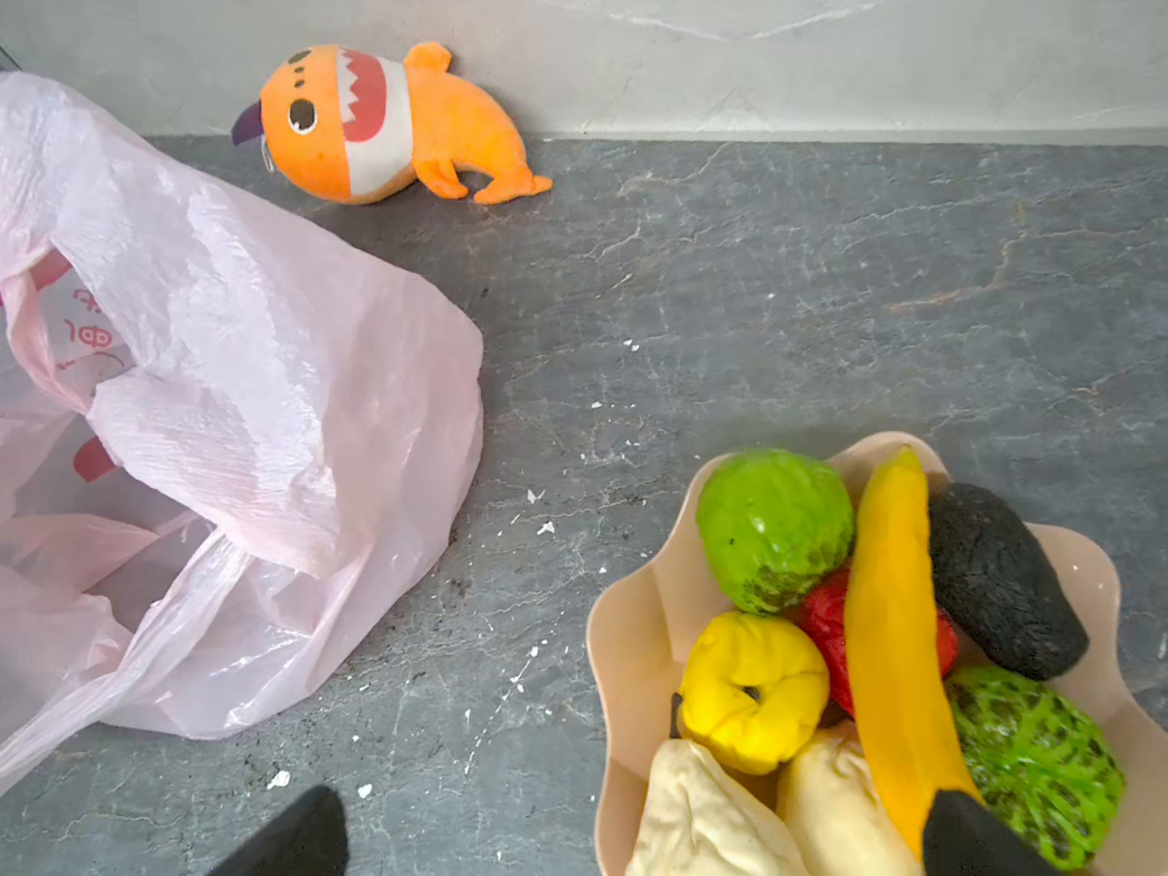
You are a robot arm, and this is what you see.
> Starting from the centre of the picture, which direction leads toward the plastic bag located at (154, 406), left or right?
left
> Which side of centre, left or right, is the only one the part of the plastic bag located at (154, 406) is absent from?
right
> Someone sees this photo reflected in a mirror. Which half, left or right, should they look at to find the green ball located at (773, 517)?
left
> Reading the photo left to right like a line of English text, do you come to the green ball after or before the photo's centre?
after
